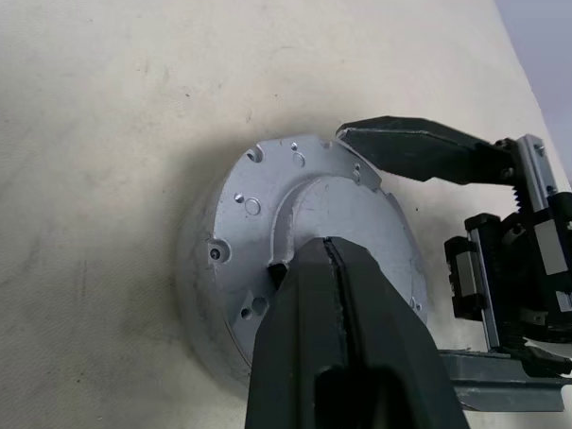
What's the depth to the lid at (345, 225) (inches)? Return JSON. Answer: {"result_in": 4.9}
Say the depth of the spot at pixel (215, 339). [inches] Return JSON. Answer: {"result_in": 3.9}
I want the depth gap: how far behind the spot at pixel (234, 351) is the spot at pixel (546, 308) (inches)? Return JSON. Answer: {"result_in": 1.1}
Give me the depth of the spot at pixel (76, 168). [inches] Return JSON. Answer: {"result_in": 4.0}
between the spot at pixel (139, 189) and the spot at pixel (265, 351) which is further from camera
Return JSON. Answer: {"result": "spot at pixel (139, 189)"}
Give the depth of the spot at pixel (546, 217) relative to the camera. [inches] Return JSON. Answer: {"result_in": 4.9}
